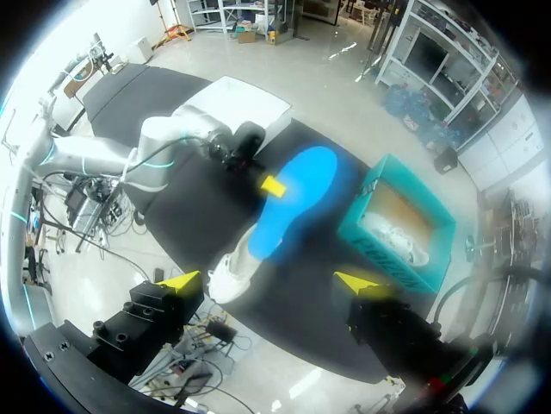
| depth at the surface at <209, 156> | 371 millimeters. |
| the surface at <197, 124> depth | 377 millimeters. |
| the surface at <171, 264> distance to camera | 1246 millimeters. |
